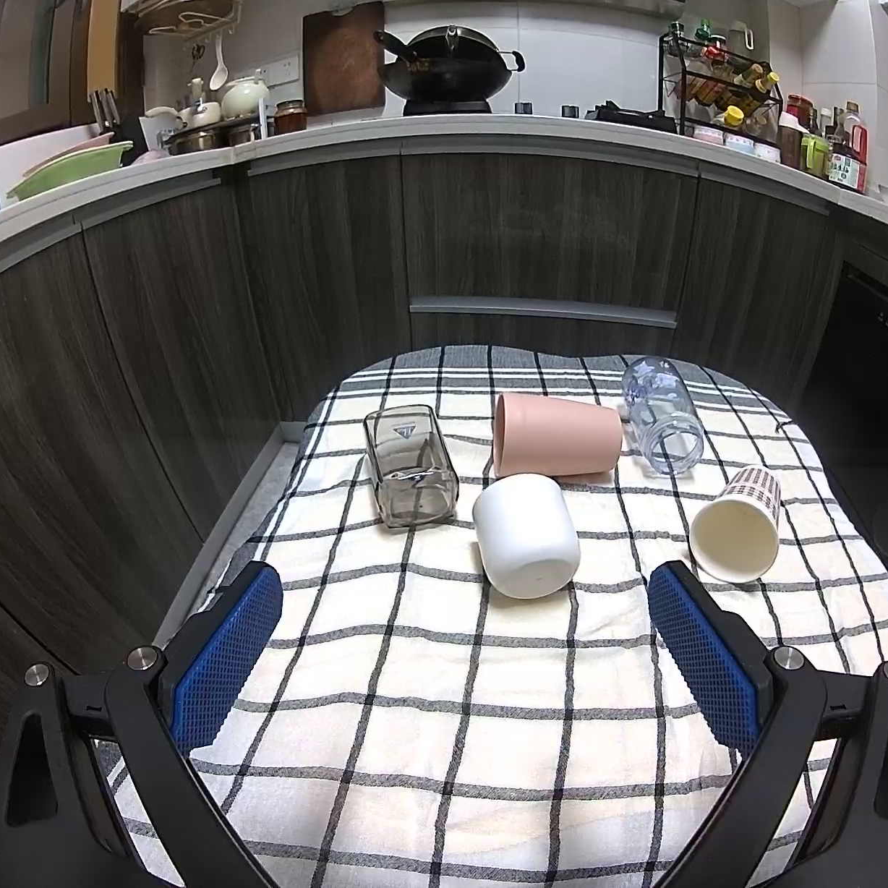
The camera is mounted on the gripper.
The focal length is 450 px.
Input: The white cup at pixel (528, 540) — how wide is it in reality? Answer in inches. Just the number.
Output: 2.5
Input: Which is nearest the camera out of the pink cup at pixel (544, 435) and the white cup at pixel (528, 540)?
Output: white cup
